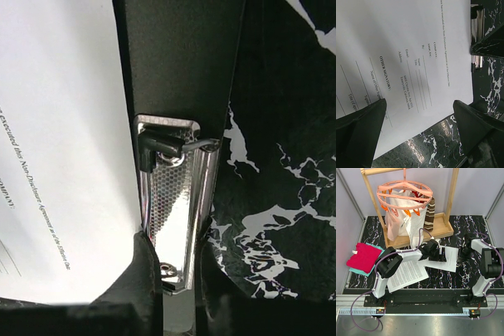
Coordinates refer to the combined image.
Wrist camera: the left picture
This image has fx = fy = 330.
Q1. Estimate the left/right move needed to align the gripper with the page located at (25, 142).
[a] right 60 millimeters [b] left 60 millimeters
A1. b

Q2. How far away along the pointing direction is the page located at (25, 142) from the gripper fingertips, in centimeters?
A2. 1.7 centimeters.

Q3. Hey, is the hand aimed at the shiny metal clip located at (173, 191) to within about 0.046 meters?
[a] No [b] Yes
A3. b

